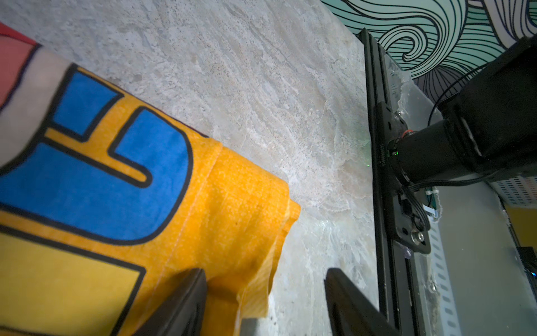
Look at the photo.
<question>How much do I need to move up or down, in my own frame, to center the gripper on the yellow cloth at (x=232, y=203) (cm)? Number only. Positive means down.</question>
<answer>-3</answer>
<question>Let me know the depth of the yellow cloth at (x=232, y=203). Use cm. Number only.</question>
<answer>10</answer>
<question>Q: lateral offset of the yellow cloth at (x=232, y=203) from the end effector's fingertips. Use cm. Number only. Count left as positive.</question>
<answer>+2</answer>
